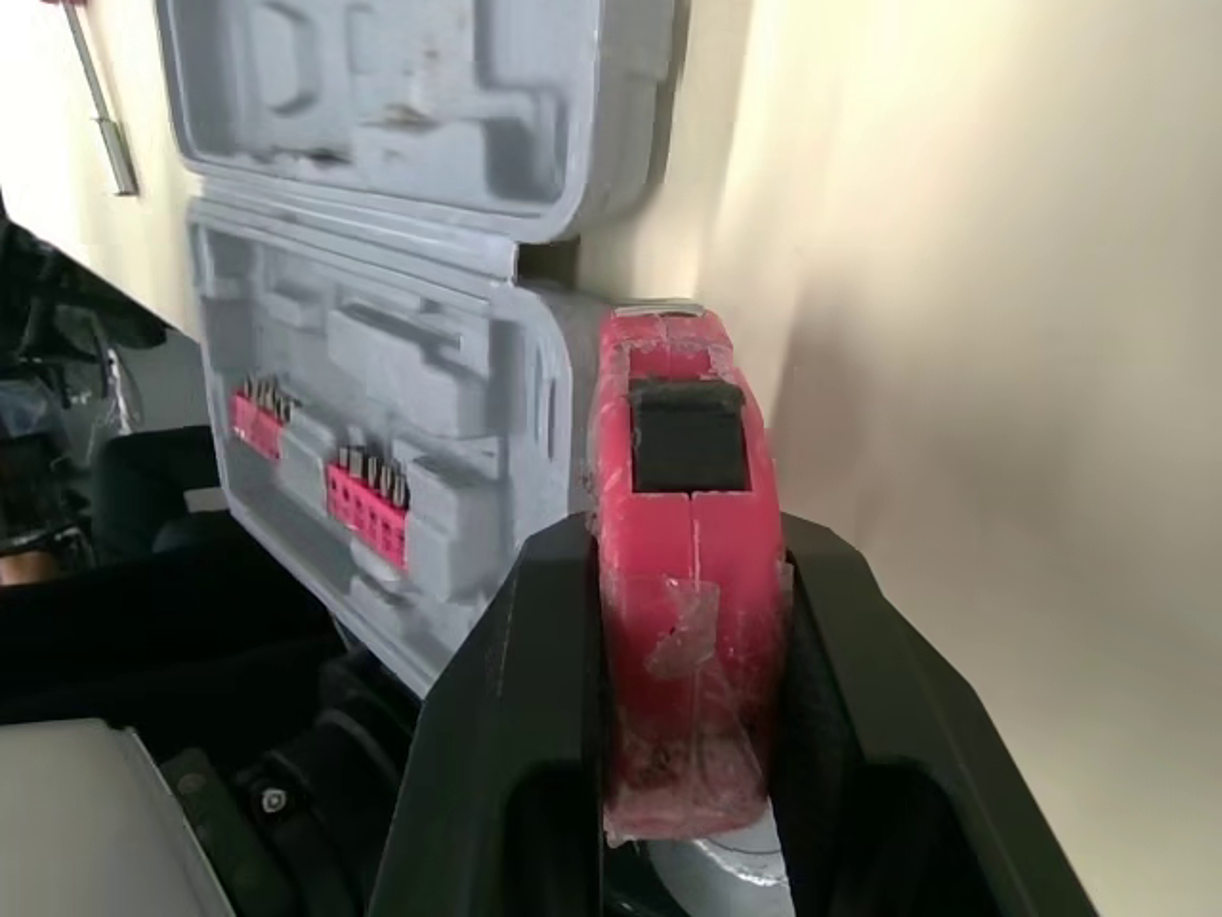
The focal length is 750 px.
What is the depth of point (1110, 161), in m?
0.09
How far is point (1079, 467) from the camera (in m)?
0.10
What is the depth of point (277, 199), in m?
0.20
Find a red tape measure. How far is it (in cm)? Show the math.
Pixel: (684, 553)
Edges: (599, 575), (786, 570)
Apparent span = √((786 - 599)² + (575 - 570)²) = 187 px
Physical span ≈ 1.7 cm
Distance from the camera = focal length · physical span / apparent span = 750 · 1.7 / 187 = 6.8 cm
